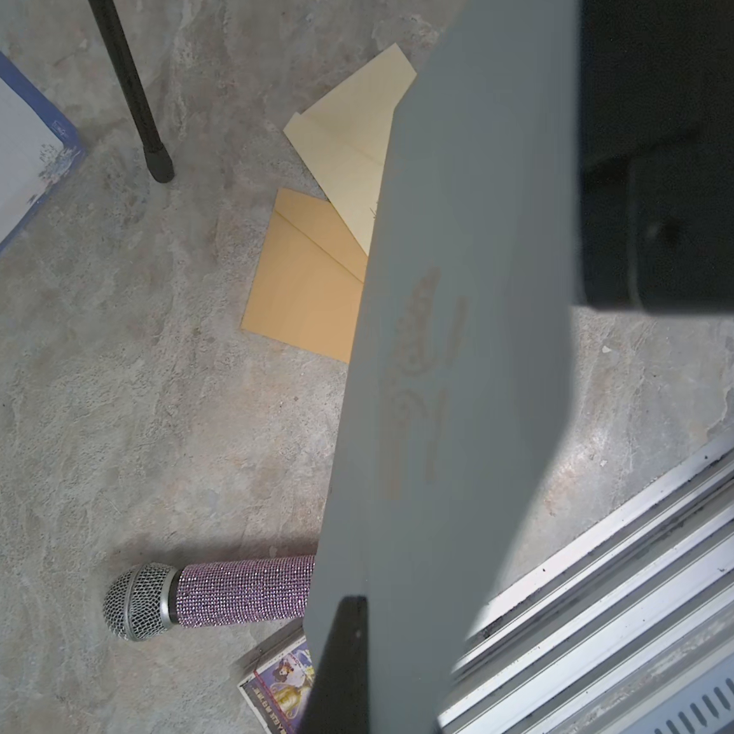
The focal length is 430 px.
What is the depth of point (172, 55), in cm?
33.1
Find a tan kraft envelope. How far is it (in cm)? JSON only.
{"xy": [304, 300], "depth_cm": 33.2}
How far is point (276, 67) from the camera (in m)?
0.330
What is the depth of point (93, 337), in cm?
33.5
